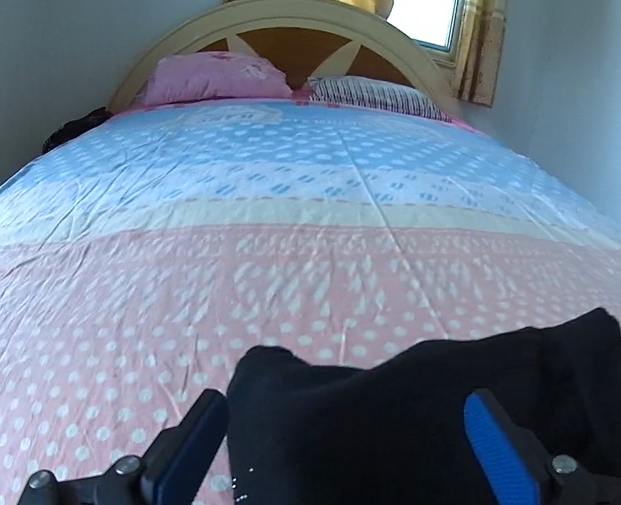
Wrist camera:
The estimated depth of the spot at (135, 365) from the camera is 21.3 cm.
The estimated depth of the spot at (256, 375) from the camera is 16.9 cm.
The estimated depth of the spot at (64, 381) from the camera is 19.0 cm.
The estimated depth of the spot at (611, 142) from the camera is 124.5 cm.
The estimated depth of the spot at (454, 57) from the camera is 165.5 cm.
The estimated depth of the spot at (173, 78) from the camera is 120.1 cm.
